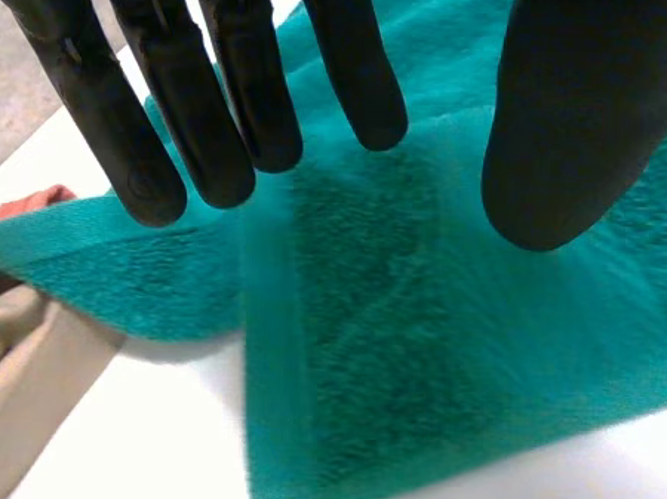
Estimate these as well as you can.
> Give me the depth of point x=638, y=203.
0.147 m
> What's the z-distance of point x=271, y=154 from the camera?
0.141 m
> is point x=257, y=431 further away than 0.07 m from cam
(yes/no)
Yes
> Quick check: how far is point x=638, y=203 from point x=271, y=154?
0.092 m
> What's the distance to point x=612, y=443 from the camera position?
0.118 m
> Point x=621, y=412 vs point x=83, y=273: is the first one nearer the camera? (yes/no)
Yes
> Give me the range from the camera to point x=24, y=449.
0.208 m
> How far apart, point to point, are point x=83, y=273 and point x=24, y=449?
0.068 m
